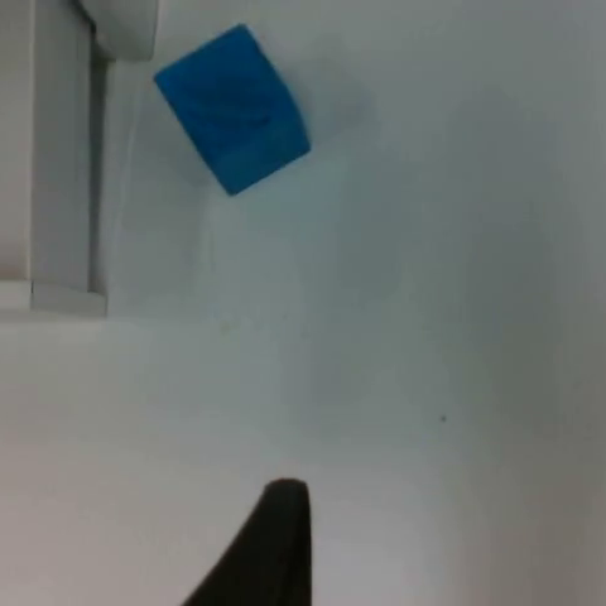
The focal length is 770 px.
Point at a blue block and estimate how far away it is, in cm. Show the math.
Location: (232, 104)
Edges: (199, 49), (273, 171)
Size in the image = √((273 - 199)² + (171 - 49)²) = 143 px
True size ≈ 6.6 cm
Distance from the camera = focal length · true size / size in the image = 770 · 6.6 / 143 = 35.5 cm
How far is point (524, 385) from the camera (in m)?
0.361
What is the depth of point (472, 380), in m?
0.363
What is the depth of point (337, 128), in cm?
39.6
